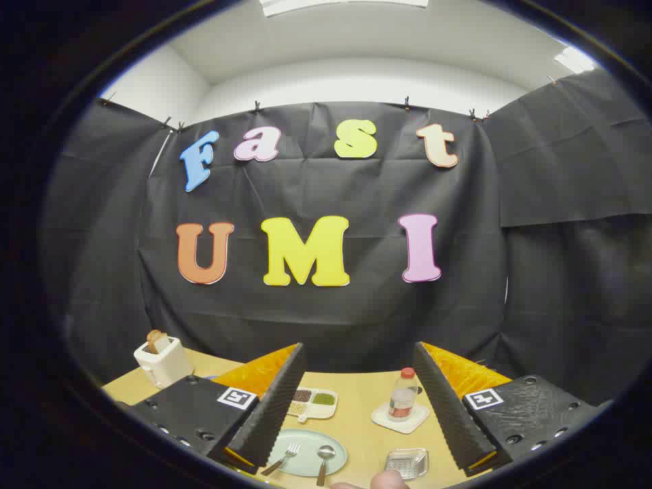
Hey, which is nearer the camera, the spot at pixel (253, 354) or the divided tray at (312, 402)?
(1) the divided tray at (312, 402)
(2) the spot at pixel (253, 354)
(1)
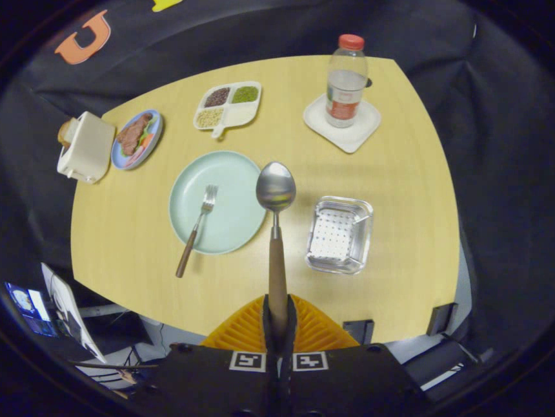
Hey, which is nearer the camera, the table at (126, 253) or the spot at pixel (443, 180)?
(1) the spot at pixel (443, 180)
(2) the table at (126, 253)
(1)
